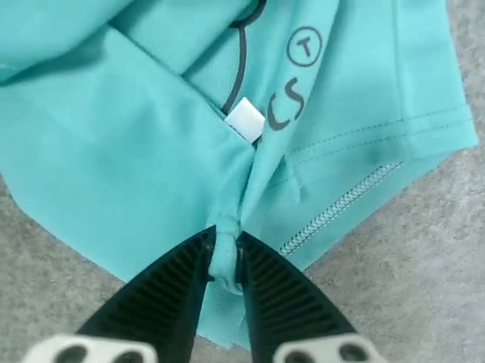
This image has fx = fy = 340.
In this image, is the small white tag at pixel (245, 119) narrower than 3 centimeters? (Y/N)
Y
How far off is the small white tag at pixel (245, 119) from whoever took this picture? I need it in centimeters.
The distance from the camera to the small white tag at pixel (245, 119) is 13.0 centimeters.
